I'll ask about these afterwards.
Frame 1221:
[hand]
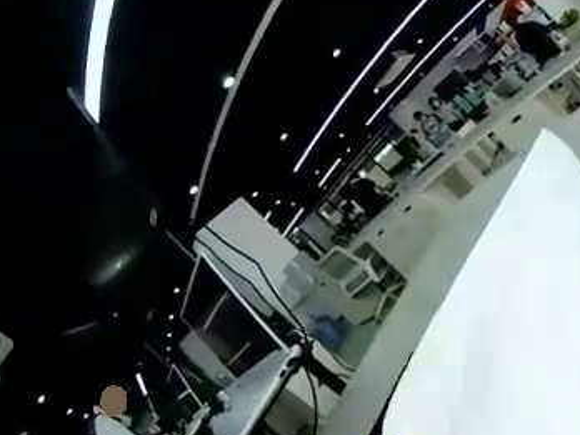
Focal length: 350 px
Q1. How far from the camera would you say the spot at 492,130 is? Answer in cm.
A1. 202cm.

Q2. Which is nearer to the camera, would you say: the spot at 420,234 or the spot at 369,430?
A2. The spot at 369,430.

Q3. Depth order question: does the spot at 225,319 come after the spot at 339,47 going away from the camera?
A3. Nope.

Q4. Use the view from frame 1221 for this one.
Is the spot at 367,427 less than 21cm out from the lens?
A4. Nope.

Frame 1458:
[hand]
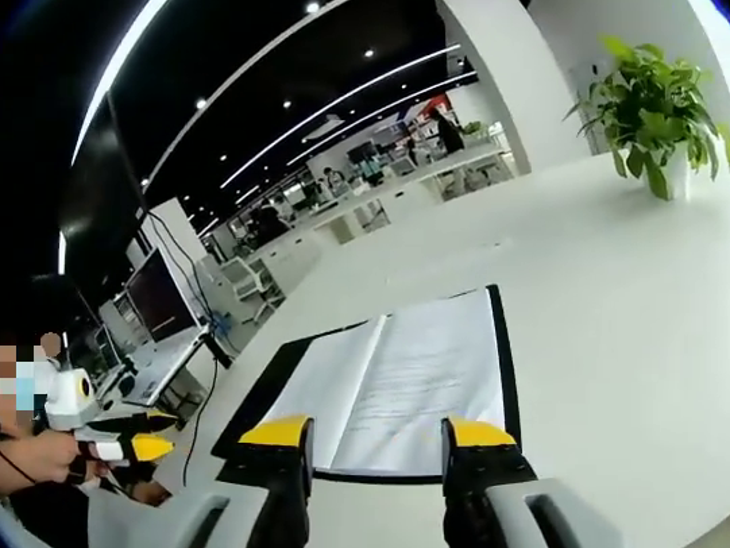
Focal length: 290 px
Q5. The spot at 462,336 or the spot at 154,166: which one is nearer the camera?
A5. The spot at 462,336.

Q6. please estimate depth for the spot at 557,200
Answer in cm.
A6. 61cm.

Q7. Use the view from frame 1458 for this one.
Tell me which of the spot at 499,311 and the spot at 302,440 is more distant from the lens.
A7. The spot at 499,311.

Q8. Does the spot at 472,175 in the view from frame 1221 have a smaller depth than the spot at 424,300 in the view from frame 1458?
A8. Nope.

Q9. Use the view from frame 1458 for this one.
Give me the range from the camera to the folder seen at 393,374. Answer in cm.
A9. 36cm.

